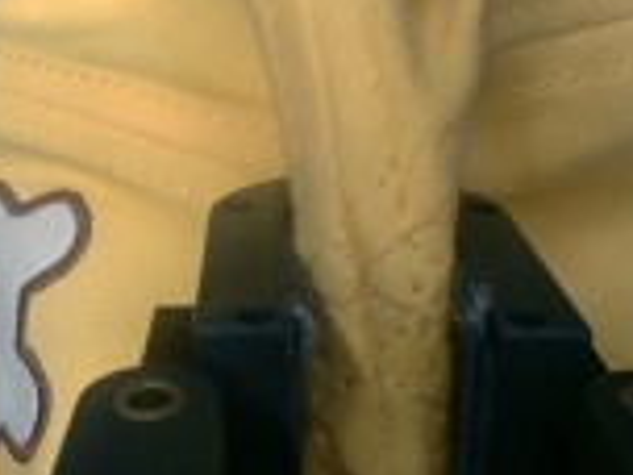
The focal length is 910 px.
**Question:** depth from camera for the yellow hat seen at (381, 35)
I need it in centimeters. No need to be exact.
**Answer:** ~9 cm

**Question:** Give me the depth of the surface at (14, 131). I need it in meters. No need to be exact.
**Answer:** ~0.13 m

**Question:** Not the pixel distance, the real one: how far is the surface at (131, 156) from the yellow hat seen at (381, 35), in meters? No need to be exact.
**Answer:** ~0.05 m

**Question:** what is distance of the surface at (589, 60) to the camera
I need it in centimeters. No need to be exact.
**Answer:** ~13 cm

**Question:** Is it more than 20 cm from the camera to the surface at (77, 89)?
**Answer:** no

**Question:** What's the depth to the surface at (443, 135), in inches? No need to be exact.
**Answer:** ~4 in

